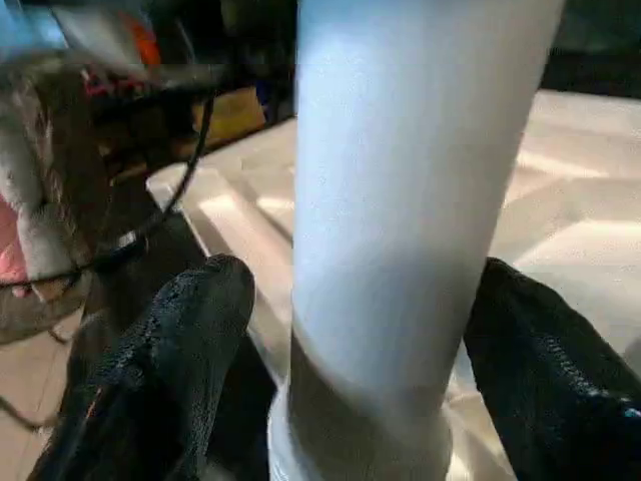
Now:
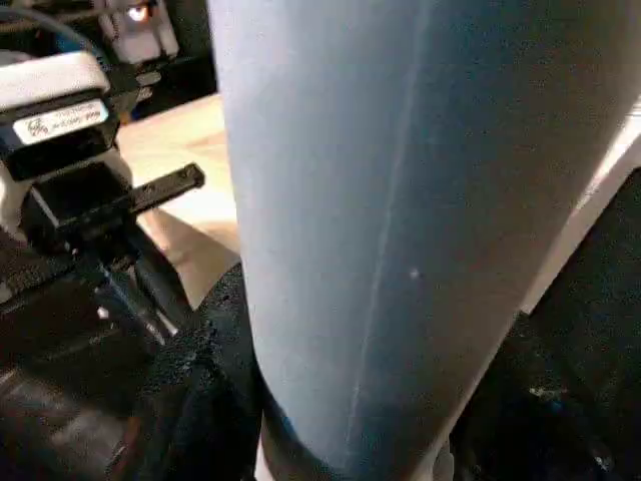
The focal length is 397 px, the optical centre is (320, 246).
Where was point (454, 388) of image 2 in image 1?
on the gripper
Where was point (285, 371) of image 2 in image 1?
moved
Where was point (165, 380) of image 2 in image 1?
on the gripper
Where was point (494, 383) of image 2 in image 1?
on the gripper
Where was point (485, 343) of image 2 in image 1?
on the gripper
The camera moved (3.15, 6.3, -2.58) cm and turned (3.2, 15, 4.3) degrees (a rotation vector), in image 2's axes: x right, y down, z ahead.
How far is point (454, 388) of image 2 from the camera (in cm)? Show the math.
In image 1: it moves with the camera, so can't triangulate
Depth ≈ 6.5 cm
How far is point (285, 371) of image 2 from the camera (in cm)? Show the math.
In image 1: it moved, so can't triangulate
Depth ≈ 6.6 cm
